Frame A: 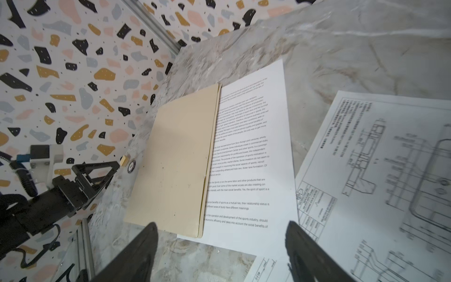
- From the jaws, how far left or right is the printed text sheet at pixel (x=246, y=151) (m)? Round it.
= 0.04 right
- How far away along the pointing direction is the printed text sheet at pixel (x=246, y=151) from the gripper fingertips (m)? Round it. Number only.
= 0.17
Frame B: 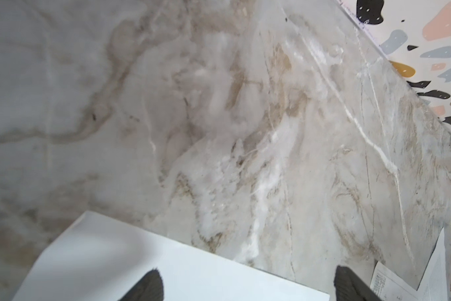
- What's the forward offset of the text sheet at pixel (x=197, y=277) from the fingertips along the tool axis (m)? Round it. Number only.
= 0.02
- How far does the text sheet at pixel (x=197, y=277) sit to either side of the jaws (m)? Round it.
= 0.03 left
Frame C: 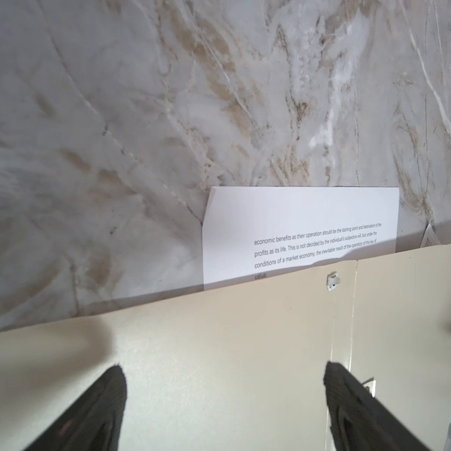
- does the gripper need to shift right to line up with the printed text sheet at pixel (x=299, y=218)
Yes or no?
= Yes
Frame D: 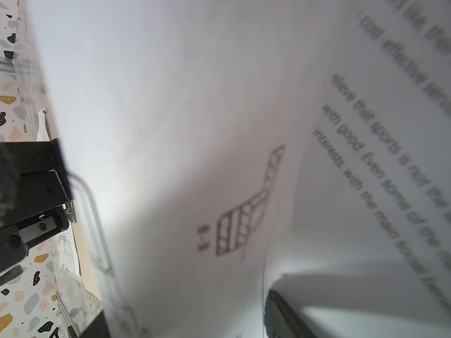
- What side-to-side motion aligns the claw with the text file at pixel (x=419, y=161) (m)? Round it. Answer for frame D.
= 0.06 right
